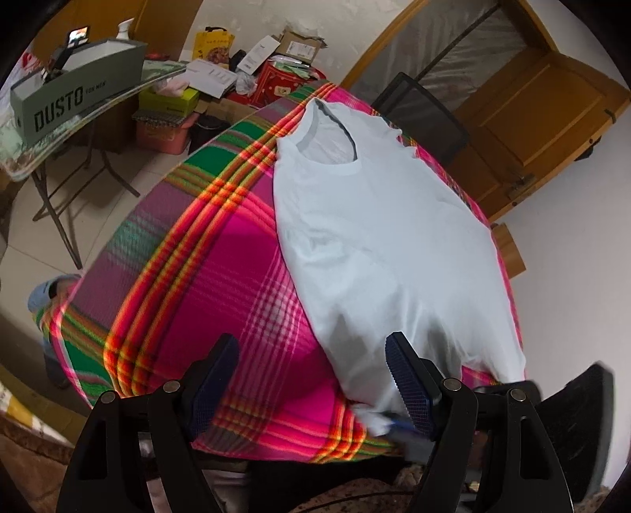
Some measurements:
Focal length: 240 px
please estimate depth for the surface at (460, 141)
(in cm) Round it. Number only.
79
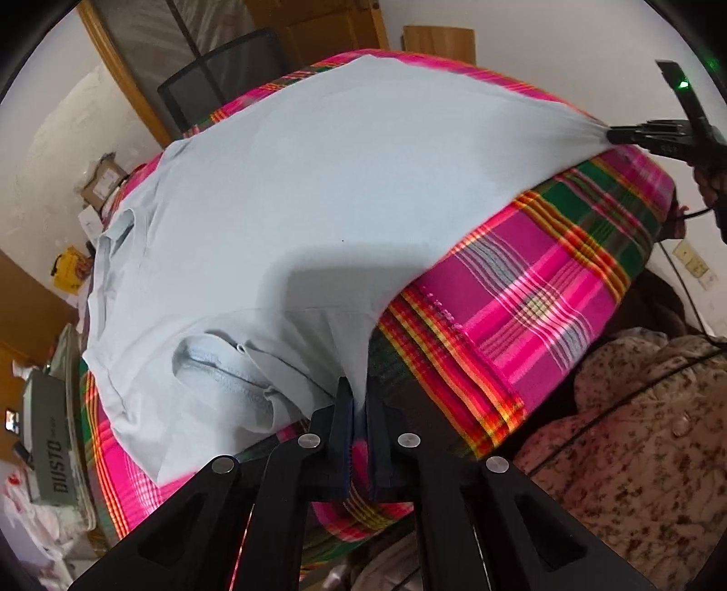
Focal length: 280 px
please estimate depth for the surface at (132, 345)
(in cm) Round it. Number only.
17
